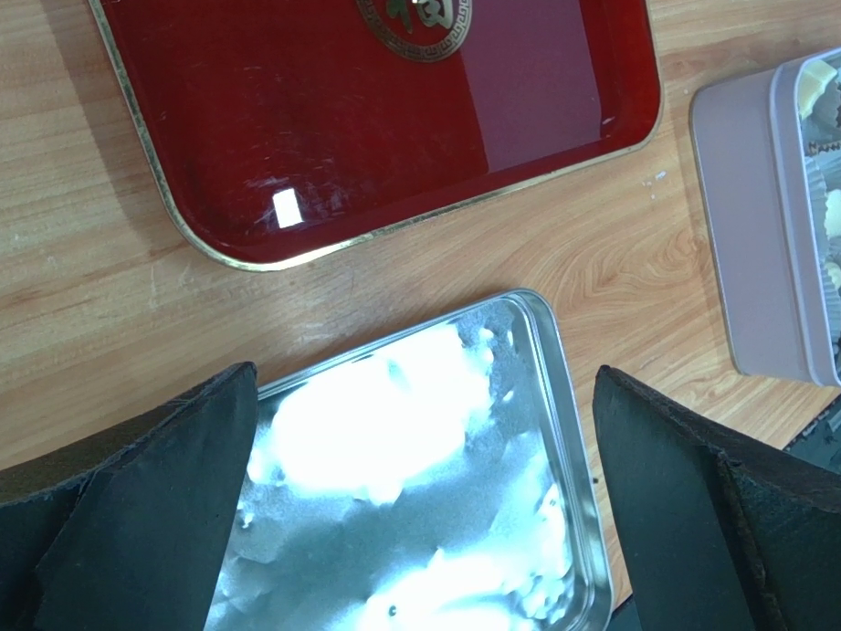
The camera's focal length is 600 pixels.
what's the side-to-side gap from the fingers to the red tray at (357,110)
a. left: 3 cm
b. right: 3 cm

a. left: 3 cm

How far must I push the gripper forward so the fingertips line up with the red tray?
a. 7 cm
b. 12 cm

b. 12 cm

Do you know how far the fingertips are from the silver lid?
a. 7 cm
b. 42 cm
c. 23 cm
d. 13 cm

d. 13 cm

